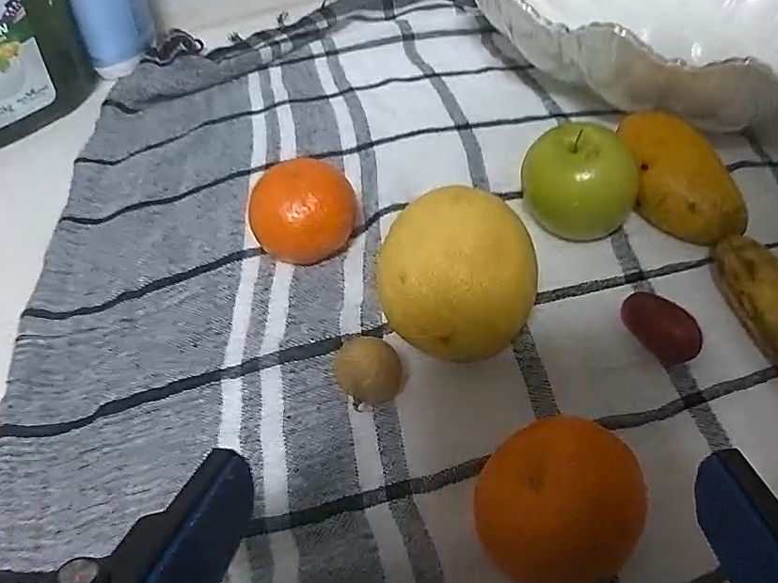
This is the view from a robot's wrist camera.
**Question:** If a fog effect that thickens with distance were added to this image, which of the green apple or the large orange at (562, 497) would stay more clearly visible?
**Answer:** The large orange

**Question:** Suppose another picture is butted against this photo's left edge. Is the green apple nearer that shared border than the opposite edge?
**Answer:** No

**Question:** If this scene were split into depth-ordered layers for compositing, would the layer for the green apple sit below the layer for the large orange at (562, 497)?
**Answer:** Yes

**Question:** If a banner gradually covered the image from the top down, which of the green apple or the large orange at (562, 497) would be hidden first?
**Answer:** The green apple

